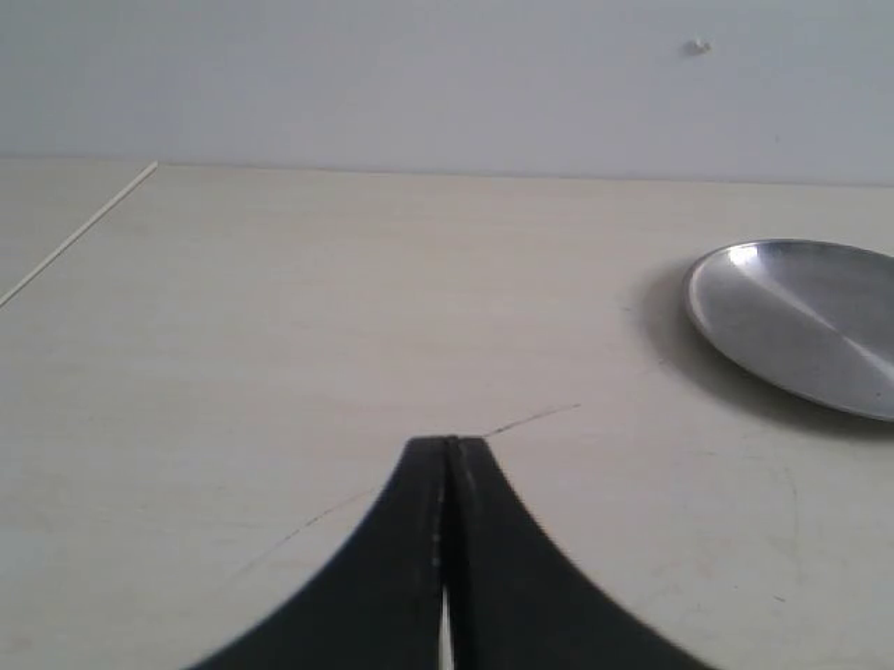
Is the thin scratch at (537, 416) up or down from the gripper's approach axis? down
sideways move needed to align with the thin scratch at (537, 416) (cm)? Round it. 5 centimeters right
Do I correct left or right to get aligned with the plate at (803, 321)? right
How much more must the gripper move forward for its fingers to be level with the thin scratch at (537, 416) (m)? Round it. 0.24 meters
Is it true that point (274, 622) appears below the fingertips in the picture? yes
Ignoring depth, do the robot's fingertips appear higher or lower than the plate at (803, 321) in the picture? lower
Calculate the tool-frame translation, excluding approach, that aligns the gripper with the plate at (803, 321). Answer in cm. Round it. 24 centimeters right, 10 centimeters down
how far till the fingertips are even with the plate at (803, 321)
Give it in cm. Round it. 33 centimeters
